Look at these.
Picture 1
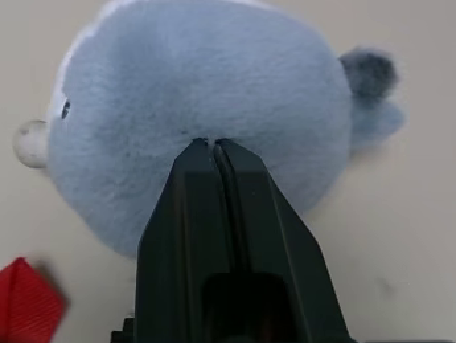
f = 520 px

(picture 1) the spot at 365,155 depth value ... 193 mm
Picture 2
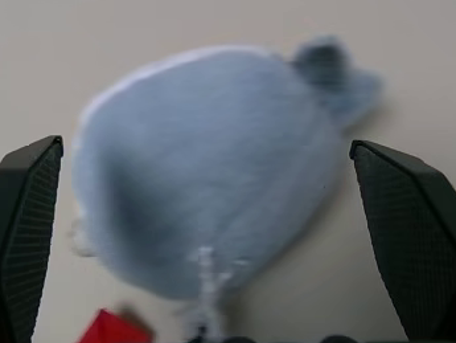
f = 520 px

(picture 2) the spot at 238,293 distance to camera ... 198 mm
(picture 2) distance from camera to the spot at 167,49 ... 230 mm
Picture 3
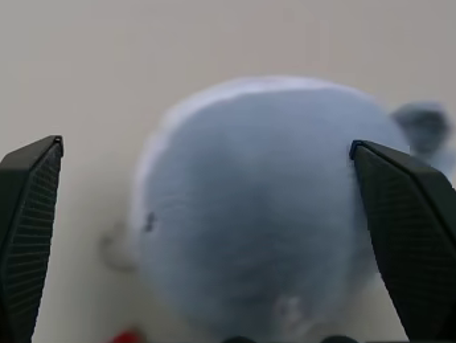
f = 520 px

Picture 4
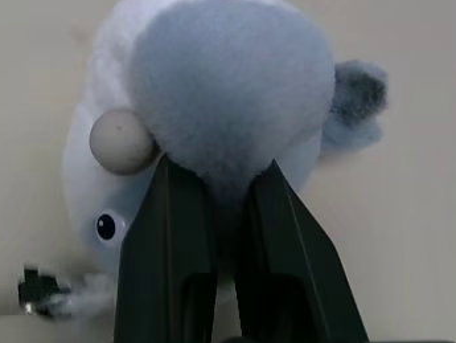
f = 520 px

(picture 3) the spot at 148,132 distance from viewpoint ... 191 mm
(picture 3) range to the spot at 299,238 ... 140 mm
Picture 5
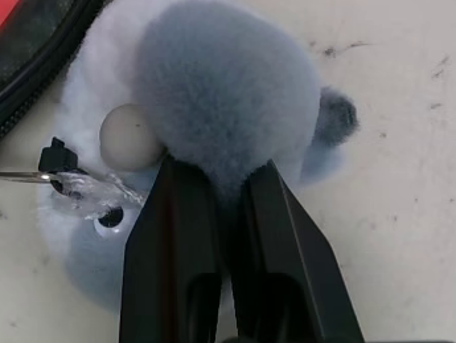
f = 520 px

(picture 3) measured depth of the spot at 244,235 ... 139 mm
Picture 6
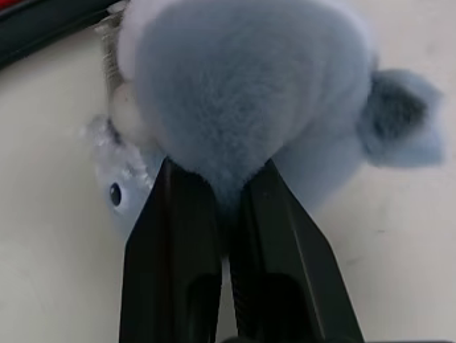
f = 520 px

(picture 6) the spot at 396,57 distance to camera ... 205 mm
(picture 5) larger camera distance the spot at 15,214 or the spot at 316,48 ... the spot at 316,48
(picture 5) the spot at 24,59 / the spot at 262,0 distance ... 87 mm
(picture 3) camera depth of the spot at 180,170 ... 139 mm
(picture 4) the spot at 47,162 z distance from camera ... 184 mm
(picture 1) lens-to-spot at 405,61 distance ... 209 mm
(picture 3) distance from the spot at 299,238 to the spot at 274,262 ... 9 mm
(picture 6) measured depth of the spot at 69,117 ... 178 mm
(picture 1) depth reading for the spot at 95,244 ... 160 mm
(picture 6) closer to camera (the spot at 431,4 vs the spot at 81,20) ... the spot at 81,20
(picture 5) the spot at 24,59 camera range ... 158 mm
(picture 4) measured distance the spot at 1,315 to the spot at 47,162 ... 53 mm
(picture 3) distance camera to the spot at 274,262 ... 139 mm
